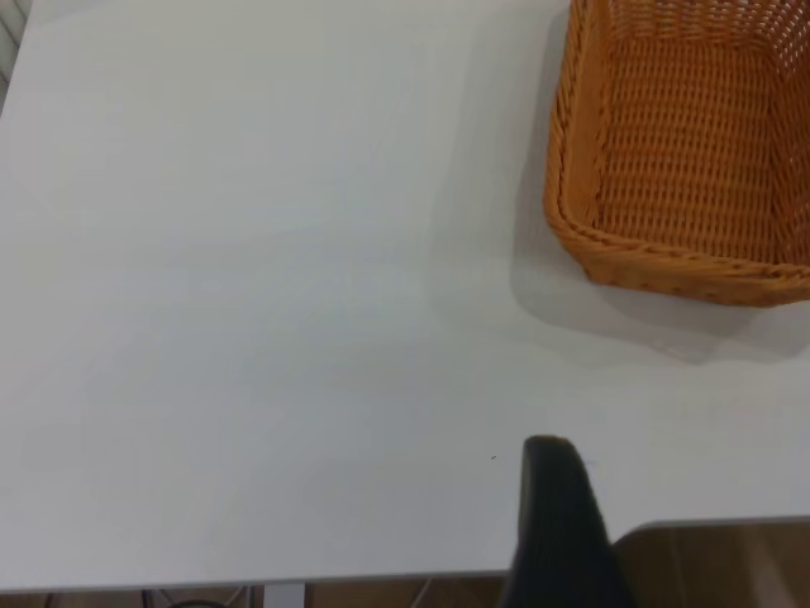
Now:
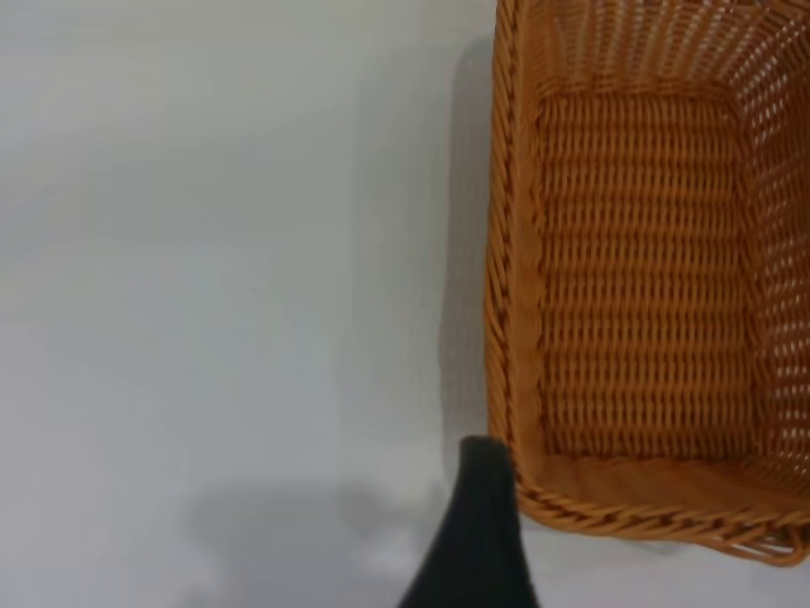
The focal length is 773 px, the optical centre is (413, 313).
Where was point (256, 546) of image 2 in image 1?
[356, 312]
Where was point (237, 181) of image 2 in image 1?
[376, 78]
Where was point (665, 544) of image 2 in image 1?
[690, 356]
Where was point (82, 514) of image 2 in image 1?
[233, 274]
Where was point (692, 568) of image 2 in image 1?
[714, 377]
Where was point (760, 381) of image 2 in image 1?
[781, 240]
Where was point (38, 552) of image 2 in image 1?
[196, 293]
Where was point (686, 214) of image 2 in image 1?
[726, 121]
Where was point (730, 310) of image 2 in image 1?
[760, 190]
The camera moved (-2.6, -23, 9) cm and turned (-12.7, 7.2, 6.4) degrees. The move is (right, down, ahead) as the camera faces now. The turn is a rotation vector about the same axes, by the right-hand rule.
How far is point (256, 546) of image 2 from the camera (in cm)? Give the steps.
In image 1: (356, 312)
Lens distortion: small
With the camera's turn undone = (356, 312) rotated by (12.7, -7.2, -6.4) degrees = (244, 149)
Shift in y = 149 - 546 = -397 px
Pixels from centre = 149 - 313 = -164 px
Depth = (focal length * move down - pixels from centre * move ahead) / shift = (773 * (-23) - (-164) * 9) / (-397) = (-17779 - (-1476)) / (-397) = -16303 / (-397) = 41.1 cm
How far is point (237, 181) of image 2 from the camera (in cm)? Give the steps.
In image 1: (376, 78)
Lens distortion: small
With the camera's turn undone = (376, 78) rotated by (12.7, -7.2, -6.4) degrees = (229, -120)
Shift in y = -120 - 181 = -301 px
Pixels from centre = -120 - 313 = -433 px
Depth = (focal length * move down - pixels from centre * move ahead) / shift = (773 * (-23) - (-433) * 9) / (-301) = (-17779 - (-3897)) / (-301) = -13882 / (-301) = 46.1 cm
